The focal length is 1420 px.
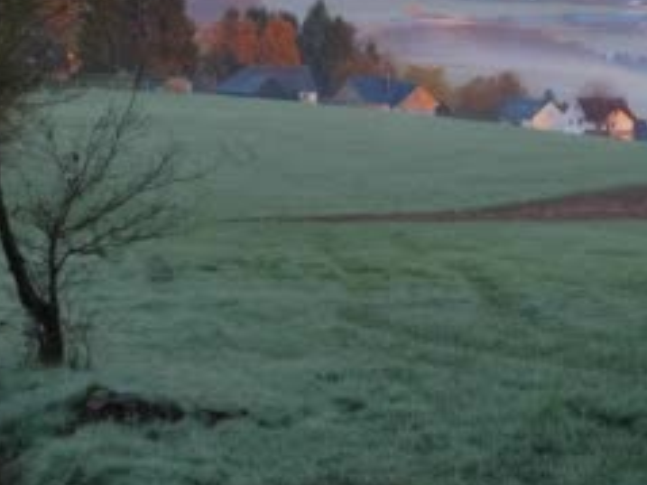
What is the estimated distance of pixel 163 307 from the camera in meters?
25.6

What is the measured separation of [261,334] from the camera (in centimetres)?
2236

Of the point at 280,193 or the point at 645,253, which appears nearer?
the point at 645,253

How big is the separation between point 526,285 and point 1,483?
43.6ft

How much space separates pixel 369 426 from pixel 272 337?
6.65 m

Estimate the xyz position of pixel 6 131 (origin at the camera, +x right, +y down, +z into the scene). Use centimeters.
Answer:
(-818, -290, 3804)

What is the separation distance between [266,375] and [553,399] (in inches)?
165

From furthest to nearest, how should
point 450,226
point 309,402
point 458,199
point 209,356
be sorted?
point 458,199, point 450,226, point 209,356, point 309,402

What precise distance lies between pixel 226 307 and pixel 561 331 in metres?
6.65

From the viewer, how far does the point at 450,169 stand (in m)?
67.4

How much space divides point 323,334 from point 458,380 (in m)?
4.90

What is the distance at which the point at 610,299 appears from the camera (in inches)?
960

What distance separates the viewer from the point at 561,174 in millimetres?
63212

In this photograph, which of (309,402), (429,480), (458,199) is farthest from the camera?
(458,199)

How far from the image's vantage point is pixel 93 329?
21830 mm

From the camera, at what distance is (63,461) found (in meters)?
15.0

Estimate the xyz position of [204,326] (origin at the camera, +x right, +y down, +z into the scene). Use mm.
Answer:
(-1876, 1331, 23115)

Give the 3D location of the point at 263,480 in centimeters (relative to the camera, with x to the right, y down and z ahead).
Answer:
(-55, 225, 1371)

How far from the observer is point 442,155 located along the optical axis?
74.4m

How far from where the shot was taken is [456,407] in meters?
16.1

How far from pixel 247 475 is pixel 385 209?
38464 mm

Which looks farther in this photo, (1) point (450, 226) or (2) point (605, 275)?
(1) point (450, 226)

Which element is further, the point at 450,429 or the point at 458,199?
the point at 458,199
